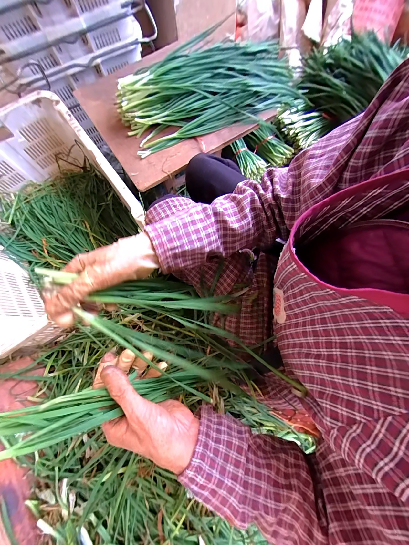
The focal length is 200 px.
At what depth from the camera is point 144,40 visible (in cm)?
65.7

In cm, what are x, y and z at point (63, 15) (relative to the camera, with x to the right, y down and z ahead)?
(-38.6, -70.0, 54.5)

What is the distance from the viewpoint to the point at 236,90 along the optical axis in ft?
1.61

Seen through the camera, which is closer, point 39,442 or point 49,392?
point 39,442

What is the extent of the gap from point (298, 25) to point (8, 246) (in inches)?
52.59

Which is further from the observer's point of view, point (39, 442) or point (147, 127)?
point (147, 127)

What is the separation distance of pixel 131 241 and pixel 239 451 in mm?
262

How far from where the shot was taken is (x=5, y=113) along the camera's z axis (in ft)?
1.94

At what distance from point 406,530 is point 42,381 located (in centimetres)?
61.0

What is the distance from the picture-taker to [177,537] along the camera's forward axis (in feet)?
1.08

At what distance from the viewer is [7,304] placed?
55.2cm

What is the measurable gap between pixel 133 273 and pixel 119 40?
912 millimetres

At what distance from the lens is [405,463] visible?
0.382 feet

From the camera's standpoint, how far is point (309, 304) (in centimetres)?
21.1

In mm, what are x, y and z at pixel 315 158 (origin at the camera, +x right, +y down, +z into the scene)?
(138, -142, 248)

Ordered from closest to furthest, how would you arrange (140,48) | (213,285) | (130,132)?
(213,285) → (130,132) → (140,48)

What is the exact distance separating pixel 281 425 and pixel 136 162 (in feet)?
2.38

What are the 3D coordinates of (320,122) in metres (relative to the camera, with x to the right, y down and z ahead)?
(0.404, -0.522, 0.695)

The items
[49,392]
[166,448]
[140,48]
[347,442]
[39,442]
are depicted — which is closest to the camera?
[347,442]

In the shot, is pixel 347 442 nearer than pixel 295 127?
Yes

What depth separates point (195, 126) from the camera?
496 millimetres

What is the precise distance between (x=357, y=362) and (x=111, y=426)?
238 mm

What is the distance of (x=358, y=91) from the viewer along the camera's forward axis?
611 millimetres
